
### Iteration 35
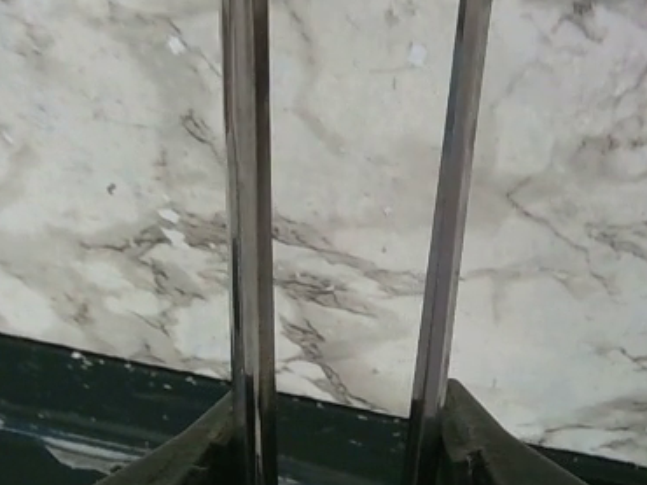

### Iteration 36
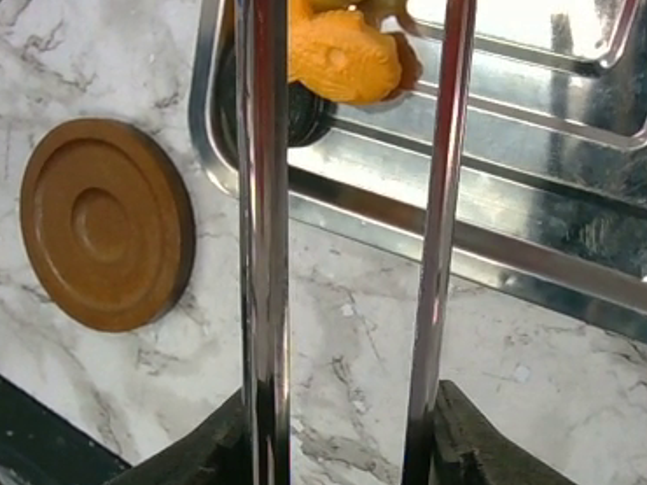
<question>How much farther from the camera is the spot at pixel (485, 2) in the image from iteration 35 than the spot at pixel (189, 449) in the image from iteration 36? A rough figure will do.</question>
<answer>115 millimetres.</answer>
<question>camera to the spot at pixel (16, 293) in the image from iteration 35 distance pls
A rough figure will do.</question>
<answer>321 millimetres.</answer>
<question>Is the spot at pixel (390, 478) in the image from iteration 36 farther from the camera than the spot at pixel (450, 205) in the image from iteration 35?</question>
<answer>Yes.</answer>
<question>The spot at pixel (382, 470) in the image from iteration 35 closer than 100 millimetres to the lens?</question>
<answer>No.</answer>
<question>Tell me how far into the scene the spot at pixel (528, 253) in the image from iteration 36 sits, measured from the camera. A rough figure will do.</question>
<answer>269 millimetres.</answer>
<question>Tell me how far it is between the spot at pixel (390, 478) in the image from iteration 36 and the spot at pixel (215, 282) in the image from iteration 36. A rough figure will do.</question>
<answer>128 millimetres.</answer>
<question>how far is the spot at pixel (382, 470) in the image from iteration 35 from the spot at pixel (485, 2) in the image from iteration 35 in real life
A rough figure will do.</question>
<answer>222 millimetres.</answer>
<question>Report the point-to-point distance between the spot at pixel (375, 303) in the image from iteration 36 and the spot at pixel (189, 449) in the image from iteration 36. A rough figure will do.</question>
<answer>210 millimetres.</answer>
